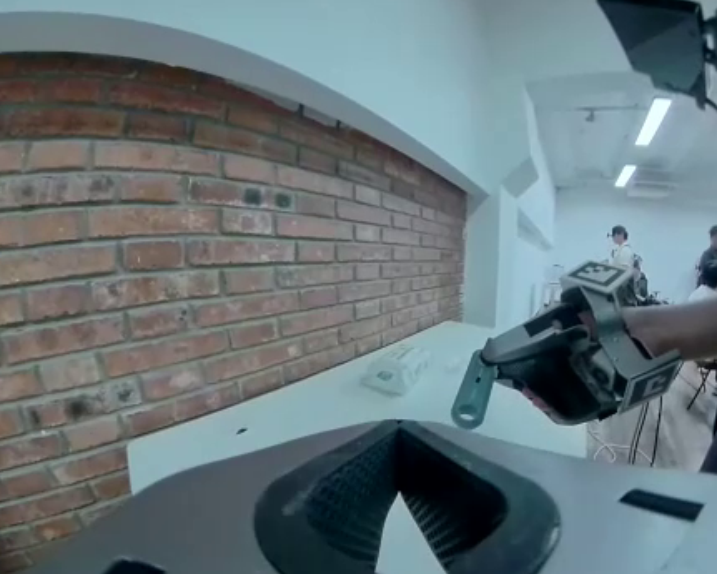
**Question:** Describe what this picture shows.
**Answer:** A wrist-style camera looks over a dark gripper towards a pale table beside a wall, with another marker-covered gripper on the right holding a greenish object and people in the background.

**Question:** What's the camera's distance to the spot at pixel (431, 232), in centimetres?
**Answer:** roughly 101.9 centimetres

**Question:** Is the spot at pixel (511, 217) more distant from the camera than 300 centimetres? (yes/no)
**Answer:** no

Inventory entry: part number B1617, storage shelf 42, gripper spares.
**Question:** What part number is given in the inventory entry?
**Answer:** B1617

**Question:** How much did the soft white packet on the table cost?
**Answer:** The photo doesn't show what the packet cost.

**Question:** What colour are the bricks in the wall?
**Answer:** Reddish brown

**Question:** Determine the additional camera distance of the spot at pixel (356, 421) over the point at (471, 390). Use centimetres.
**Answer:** roughly 22.4 centimetres

